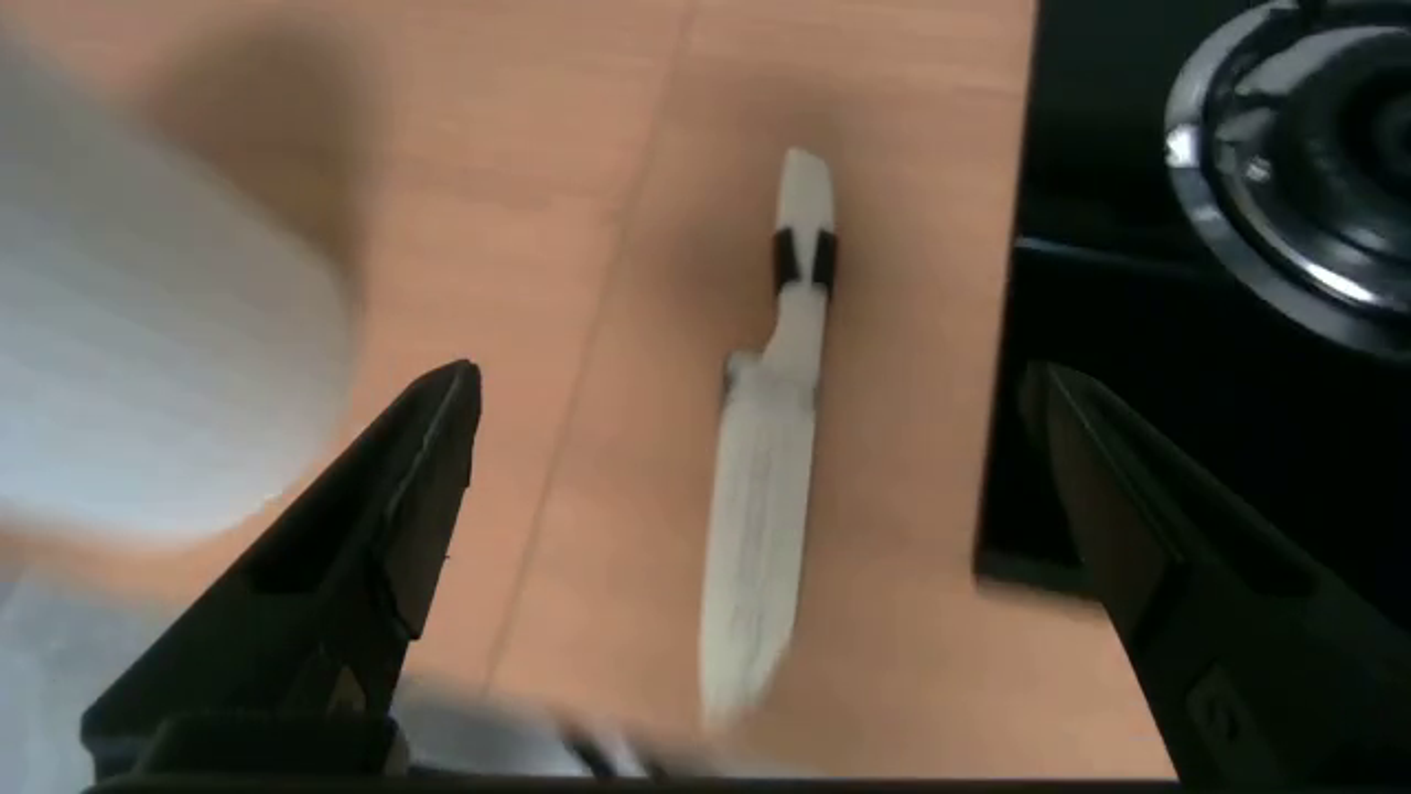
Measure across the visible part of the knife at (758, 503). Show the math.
Actual size ≈ 26.6 cm
Endpoints: (735, 716), (799, 150)
Size in pixels = sqrt((799 - 735)^2 + (716 - 150)^2) = 570 px
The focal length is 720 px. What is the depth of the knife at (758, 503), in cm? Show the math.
Depth = focal length * actual size / size in pixels = 720 * 26.6 / 570 = 33.6 cm
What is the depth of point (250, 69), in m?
0.42
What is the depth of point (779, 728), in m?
0.30
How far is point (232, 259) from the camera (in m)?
0.28
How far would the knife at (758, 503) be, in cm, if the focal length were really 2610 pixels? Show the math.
Depth = focal length * actual size / size in pixels = 2610 * 26.6 / 570 = 121.8 cm
